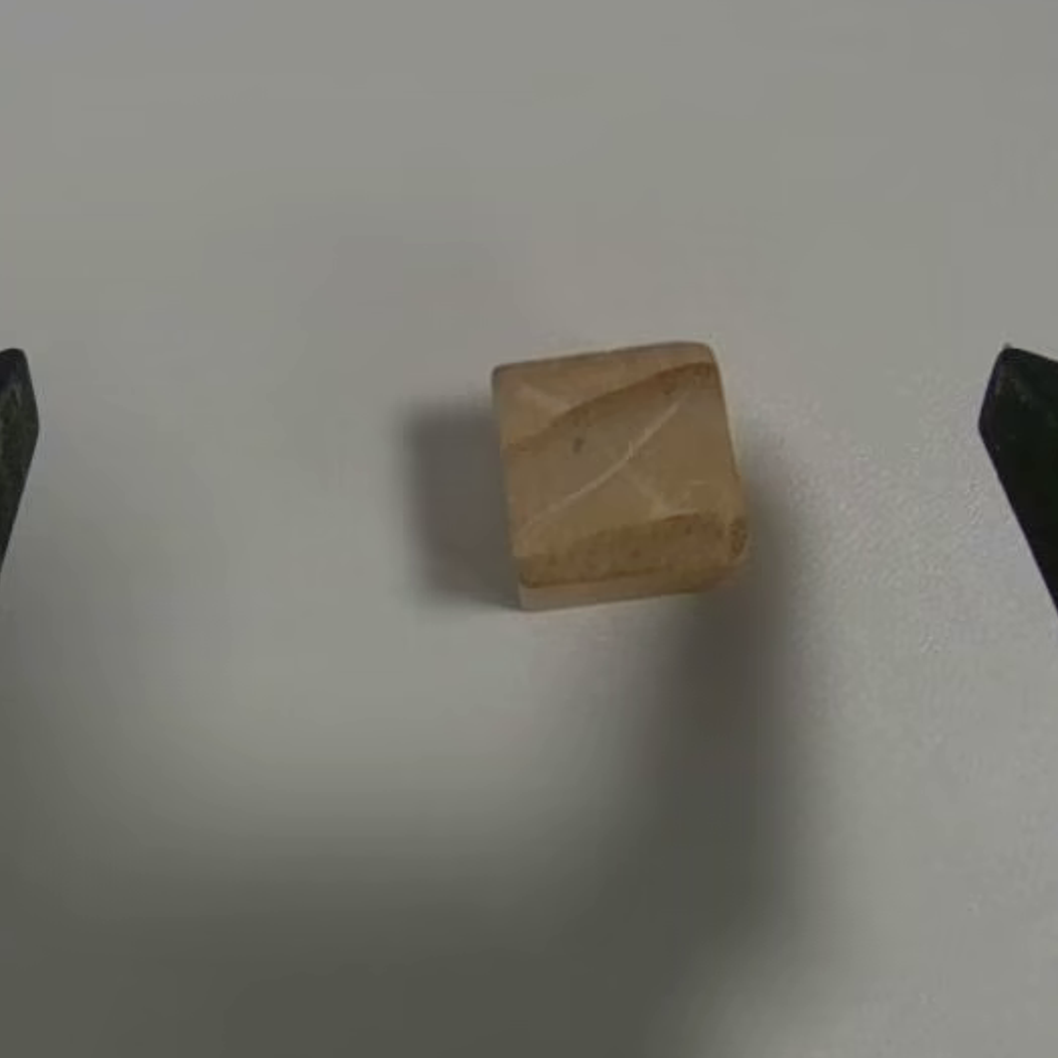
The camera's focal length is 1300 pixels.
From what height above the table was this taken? ~16.5 cm.
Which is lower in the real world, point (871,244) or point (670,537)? Point (871,244).
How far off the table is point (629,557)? ~2.4 cm.
